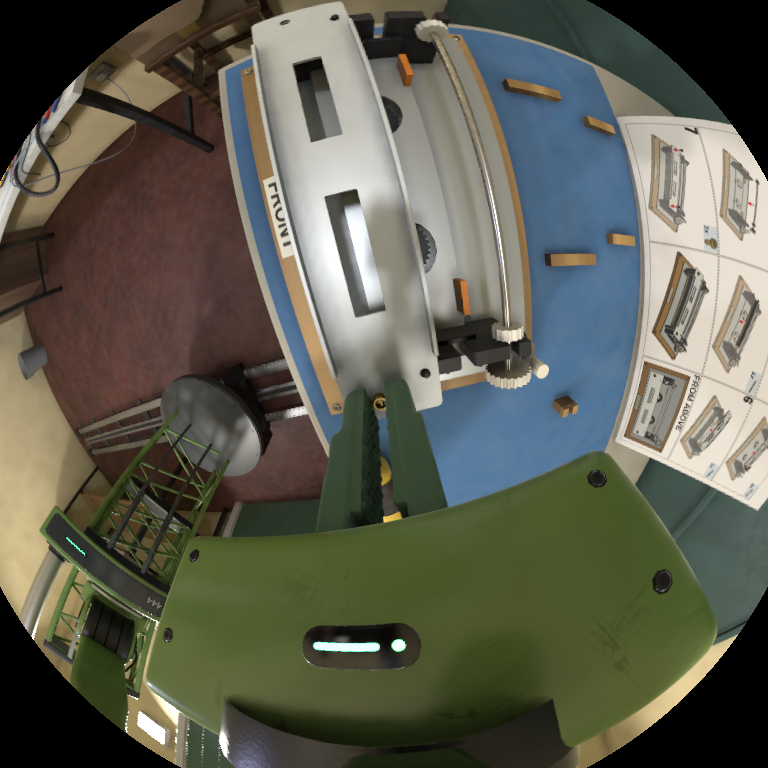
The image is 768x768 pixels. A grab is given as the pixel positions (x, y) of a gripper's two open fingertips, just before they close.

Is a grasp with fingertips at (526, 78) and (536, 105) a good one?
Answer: Yes

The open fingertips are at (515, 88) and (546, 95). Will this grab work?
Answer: No

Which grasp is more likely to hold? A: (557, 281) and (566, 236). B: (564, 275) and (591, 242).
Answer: A

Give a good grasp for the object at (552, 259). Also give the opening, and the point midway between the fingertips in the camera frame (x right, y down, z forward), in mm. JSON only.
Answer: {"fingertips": [[568, 240], [570, 277]], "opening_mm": 32, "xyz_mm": [156, -106, 164]}

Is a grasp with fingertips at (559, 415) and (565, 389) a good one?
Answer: Yes

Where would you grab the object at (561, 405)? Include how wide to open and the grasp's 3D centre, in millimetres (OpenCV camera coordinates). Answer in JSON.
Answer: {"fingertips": [[539, 410], [582, 396]], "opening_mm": 60, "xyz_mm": [186, 20, 228]}

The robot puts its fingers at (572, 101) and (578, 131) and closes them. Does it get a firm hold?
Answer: No

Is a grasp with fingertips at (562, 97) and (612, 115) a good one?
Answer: No

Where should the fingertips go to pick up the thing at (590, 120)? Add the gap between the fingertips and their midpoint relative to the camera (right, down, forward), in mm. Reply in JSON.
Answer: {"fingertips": [[592, 113], [601, 141]], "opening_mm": 32, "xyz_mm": [200, -241, 95]}

